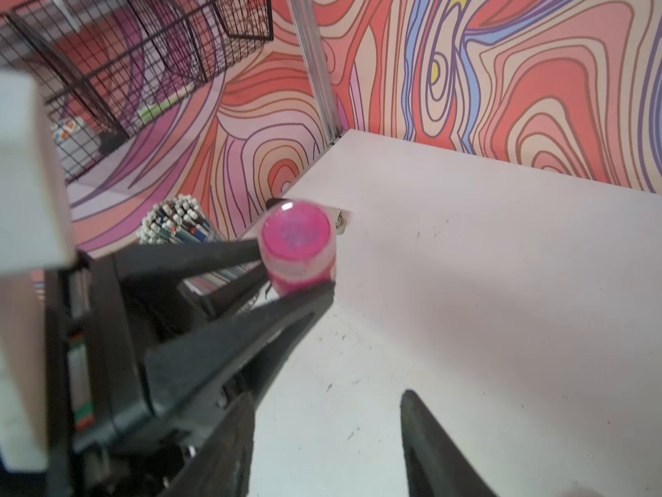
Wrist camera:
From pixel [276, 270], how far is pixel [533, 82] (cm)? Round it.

51 cm

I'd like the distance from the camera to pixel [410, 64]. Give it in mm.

523 mm

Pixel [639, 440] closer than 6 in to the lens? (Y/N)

N

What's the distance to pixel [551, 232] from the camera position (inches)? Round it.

16 in

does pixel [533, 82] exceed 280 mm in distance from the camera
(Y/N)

Y

